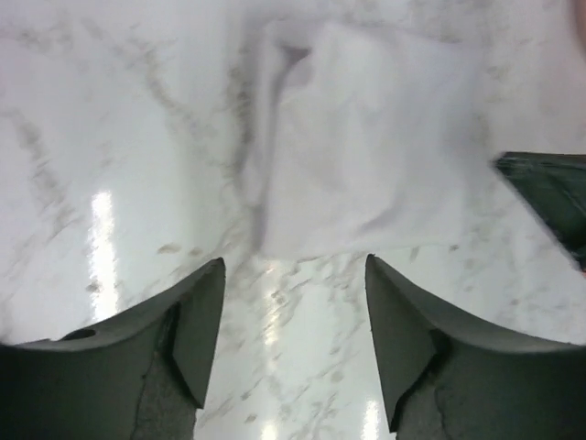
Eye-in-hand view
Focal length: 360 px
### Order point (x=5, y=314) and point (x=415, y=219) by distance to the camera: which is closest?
That would be point (x=5, y=314).

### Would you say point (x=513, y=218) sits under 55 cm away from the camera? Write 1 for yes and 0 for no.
1

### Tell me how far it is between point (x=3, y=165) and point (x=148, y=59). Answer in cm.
12.5 cm or so.

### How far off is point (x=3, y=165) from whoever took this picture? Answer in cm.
Its depth is about 24.6 cm.

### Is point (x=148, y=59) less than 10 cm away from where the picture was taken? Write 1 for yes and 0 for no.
0

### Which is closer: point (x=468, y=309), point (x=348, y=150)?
It looks like point (x=348, y=150) is nearer.

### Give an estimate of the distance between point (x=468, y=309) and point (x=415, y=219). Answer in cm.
About 13.8 cm apart.

